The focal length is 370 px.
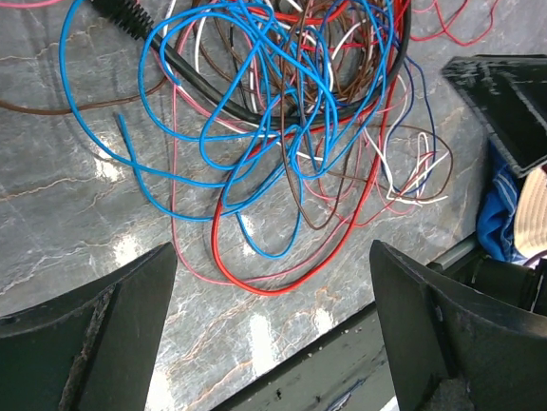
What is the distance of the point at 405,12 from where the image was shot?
11.02 inches

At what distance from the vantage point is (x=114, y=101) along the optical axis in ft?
0.557

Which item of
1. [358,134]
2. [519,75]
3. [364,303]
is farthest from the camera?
[364,303]

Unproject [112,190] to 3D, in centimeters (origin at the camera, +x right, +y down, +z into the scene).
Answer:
(-7.7, -0.7, 17.7)

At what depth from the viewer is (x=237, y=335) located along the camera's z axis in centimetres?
24.1

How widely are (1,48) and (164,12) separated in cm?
7.1

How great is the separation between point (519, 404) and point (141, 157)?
0.172 meters

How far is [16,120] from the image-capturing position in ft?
0.488

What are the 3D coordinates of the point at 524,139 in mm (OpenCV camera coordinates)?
(139, -37, 203)

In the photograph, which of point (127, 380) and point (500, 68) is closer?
point (127, 380)

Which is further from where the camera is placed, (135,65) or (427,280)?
(135,65)

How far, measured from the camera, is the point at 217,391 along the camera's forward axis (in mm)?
237

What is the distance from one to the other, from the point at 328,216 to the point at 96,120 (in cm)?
17.2

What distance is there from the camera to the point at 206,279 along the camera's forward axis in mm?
214

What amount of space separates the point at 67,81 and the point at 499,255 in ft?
1.688

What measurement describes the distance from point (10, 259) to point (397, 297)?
6.03 inches

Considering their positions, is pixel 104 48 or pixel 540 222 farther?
pixel 540 222

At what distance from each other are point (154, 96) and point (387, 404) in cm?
37.2

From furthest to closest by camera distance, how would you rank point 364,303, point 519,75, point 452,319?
1. point 364,303
2. point 519,75
3. point 452,319

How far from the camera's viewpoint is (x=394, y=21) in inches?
10.92

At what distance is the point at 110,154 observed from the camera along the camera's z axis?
0.162 metres

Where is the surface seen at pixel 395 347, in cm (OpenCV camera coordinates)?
(3.9, 4.5, 11.8)

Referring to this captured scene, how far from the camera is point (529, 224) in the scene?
0.459 meters
